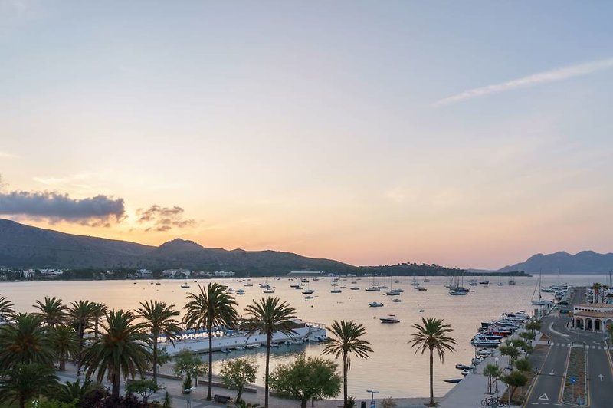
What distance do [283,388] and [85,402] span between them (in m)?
17.9

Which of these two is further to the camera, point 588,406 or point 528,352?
point 528,352

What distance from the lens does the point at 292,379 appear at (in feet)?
151

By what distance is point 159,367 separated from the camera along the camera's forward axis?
75.0 meters

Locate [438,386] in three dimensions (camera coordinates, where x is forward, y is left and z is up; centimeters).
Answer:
(7550, -2030, -2795)

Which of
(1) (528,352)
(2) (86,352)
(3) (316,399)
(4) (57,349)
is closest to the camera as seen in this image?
(2) (86,352)

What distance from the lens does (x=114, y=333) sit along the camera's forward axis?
39.2 meters

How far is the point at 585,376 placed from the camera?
62406 millimetres

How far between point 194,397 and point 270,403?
8027 mm

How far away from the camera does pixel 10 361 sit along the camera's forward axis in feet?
133

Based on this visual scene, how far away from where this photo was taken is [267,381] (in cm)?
4712

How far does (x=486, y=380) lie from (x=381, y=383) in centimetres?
1917

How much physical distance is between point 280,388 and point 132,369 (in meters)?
14.6

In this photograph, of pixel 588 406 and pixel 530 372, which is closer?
pixel 588 406

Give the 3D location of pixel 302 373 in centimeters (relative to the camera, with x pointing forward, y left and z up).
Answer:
(4584, 39, -1575)

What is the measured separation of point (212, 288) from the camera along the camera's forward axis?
50.4 m

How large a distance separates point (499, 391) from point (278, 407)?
2616 cm

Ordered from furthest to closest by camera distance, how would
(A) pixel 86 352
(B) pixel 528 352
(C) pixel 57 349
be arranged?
(B) pixel 528 352 > (C) pixel 57 349 > (A) pixel 86 352

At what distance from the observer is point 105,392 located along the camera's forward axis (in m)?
41.5

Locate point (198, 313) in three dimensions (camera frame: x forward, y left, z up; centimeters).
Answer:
(5022, 1100, -1115)

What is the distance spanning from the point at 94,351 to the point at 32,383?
497cm

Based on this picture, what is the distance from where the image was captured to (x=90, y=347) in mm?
39781

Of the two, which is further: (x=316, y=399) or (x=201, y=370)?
(x=201, y=370)
